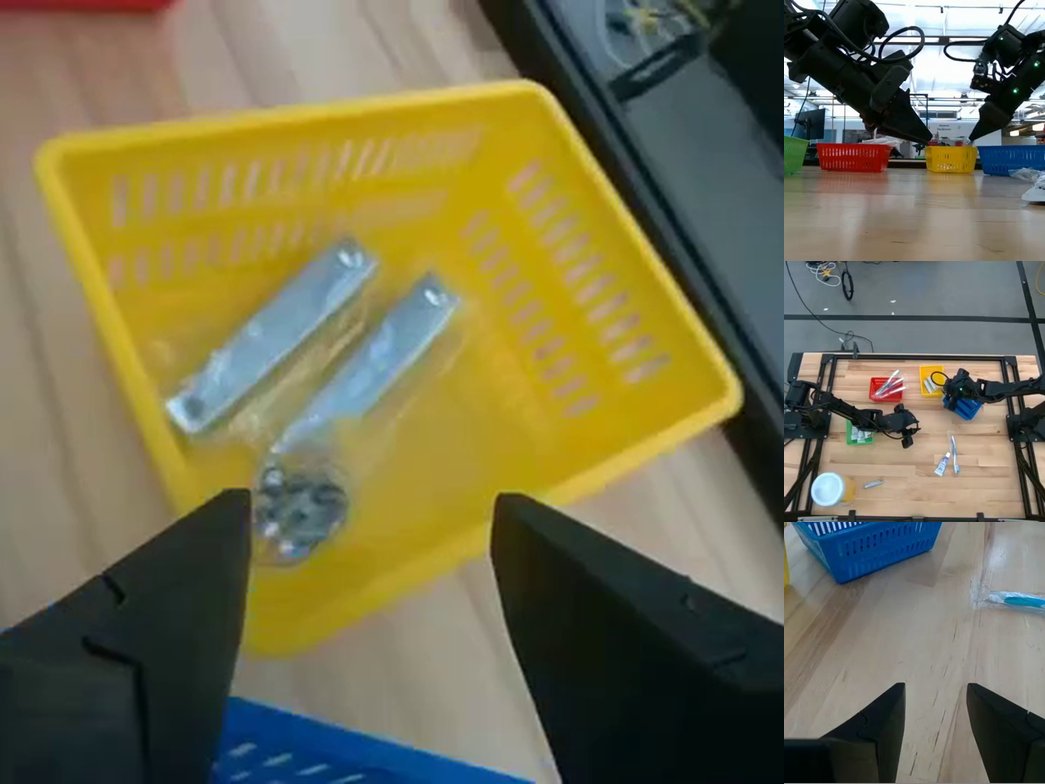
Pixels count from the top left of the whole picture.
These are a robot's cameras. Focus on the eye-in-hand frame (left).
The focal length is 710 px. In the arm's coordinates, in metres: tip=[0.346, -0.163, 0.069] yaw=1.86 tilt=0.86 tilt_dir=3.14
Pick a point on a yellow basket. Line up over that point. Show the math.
Yellow basket: at (371, 349)
Going straight down, the gripper lands at: (264, 600)
Offset right in the picture ≈ 0.026 m
Offset up in the picture ≈ 0.071 m
Picture right, in the arm's axes = (cos(yaw), sin(yaw)) = (cos(1.86), sin(1.86)) = (-0.285, 0.958)
Picture up, in the arm's axes = (-sin(yaw), cos(yaw)) = (-0.958, -0.285)
Move = offset right × picture right + offset up × picture up = 0.026 × (-0.285, 0.958) + 0.071 × (-0.958, -0.285) = (-0.075, 0.005) m
New position = tip + move = (0.346, -0.163) + (-0.075, 0.005) = (0.271, -0.158) m
Length of the move = √((-0.075)² + 0.005²) = 0.075 m
Lined up already (within 0.02 m)? 0.075 ≥ 0.02, so no
